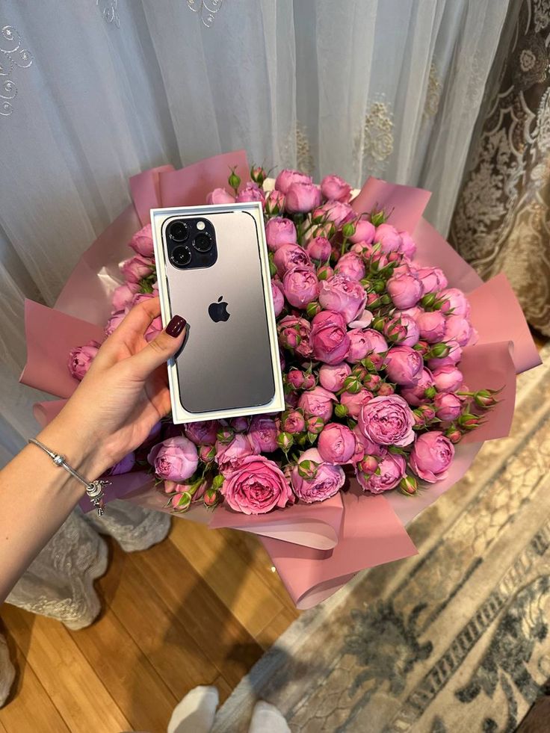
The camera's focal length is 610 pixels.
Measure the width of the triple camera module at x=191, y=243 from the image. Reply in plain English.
Maybe 4.3 centimeters.
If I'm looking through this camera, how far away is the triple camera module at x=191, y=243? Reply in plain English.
Close to 47.4 centimeters.
